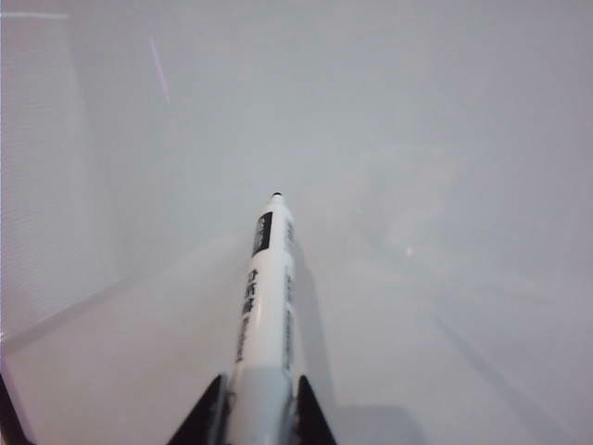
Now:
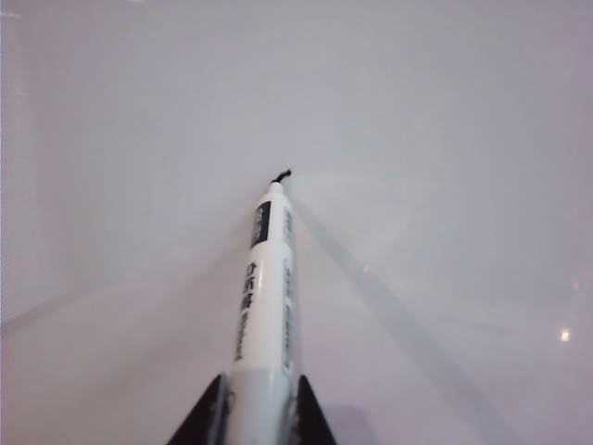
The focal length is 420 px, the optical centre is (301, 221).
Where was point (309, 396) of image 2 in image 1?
on the gripper
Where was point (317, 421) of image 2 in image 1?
on the gripper
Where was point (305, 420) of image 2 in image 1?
on the gripper
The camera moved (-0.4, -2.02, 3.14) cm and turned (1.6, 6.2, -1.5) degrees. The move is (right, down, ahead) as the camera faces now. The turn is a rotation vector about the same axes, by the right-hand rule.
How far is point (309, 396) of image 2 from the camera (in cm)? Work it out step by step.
In image 1: it moves with the camera, so can't triangulate
Depth by eye ≈ 8.8 cm
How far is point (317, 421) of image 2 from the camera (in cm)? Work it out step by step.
In image 1: it moves with the camera, so can't triangulate
Depth by eye ≈ 8.2 cm
